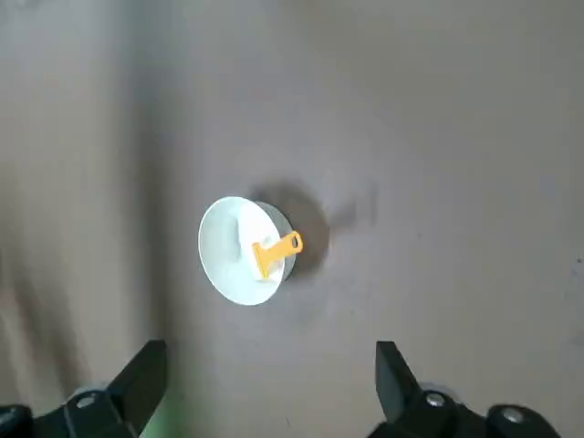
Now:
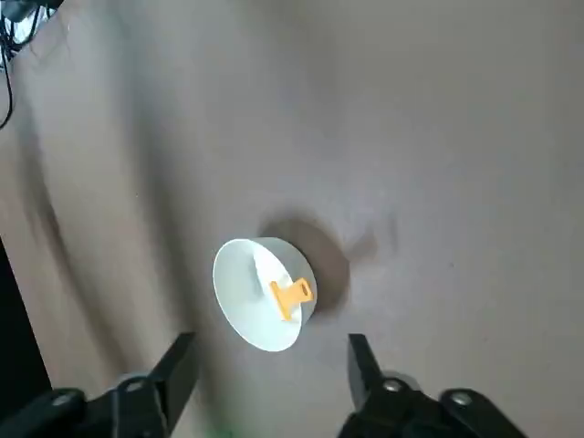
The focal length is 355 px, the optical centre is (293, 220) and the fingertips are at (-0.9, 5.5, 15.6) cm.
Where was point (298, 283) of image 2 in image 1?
[288, 236]
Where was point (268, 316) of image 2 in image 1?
[244, 277]
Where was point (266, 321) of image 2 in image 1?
[242, 281]
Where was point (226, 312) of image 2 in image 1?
[206, 268]
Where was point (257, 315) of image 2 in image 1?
[234, 274]
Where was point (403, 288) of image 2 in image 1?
[376, 255]
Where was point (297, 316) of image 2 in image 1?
[276, 275]
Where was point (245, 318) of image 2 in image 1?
[223, 275]
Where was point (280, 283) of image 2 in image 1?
[264, 243]
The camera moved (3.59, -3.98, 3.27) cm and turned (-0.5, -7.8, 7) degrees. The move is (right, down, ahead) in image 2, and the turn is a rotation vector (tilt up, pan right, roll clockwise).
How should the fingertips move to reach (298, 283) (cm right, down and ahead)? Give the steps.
In image 1: (288, 236)
Lens distortion: small
Without the rotation = (288, 236) rotated by (0.5, 7.8, -7) degrees = (338, 231)
Disparity in y = 231 - 283 = -52 px
Pixels from centre = 231 - 220 = 11 px
Depth = (focal length * move down - pixels from centre * move ahead) / disparity = (355 * (-3.98) - 11 * 3.27) / (-52) = (-1412.9 - 35.97) / (-52) = -1448.87 / (-52) = 27.9 cm
Right of the camera = (x - centre x) * depth / focal length = (298 - 293) * 27.9 / 355 = 0.4 cm
Down from the camera = (y - centre y) * depth / focal length = (283 - 220) * 27.9 / 355 = 5.0 cm
Offset = (right, down, depth) - fingertips = (0.4, 5.0, 27.9) - (-0.9, 5.5, 15.6) = (1.3, -0.5, 12.3) cm
Between the fingers? no
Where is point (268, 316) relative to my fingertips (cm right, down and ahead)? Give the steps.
In image 1: (244, 277)
Lens distortion: small
Without the rotation = (244, 277) rotated by (0.5, 7.8, -7) degrees = (300, 276)
Disparity in y = 276 - 316 = -40 px
Pixels from centre = 276 - 220 = 56 px
Depth = (focal length * move down - pixels from centre * move ahead) / disparity = (355 * (-3.98) - 56 * 3.27) / (-40) = (-1412.9 - 183.12) / (-40) = -1596.02 / (-40) = 39.9 cm
Right of the camera = (x - centre x) * depth / focal length = (268 - 293) * 39.9 / 355 = -2.8 cm
Down from the camera = (y - centre y) * depth / focal length = (316 - 220) * 39.9 / 355 = 10.8 cm
Offset = (right, down, depth) - fingertips = (-2.8, 10.8, 39.9) - (-0.9, 5.5, 15.6) = (-1.9, 5.3, 24.3) cm
Between the fingers? no
